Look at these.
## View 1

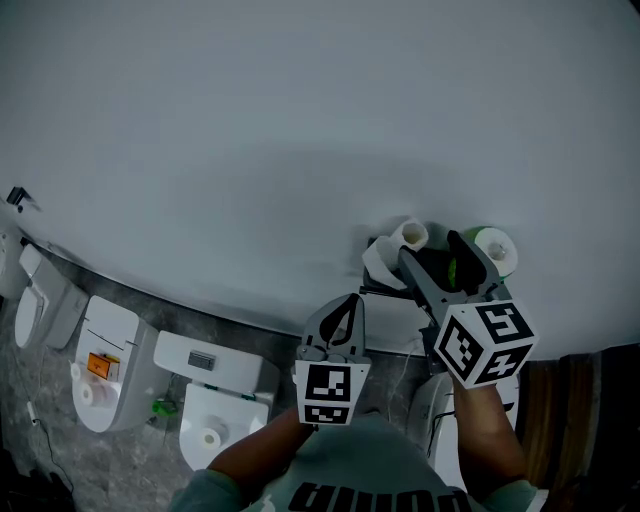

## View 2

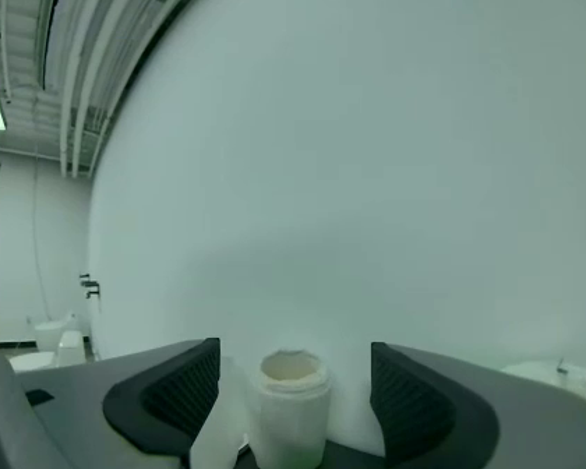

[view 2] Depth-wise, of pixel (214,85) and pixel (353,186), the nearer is pixel (353,186).
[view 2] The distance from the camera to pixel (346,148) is 15.9 cm.
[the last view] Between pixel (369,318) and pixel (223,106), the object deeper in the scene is pixel (223,106).
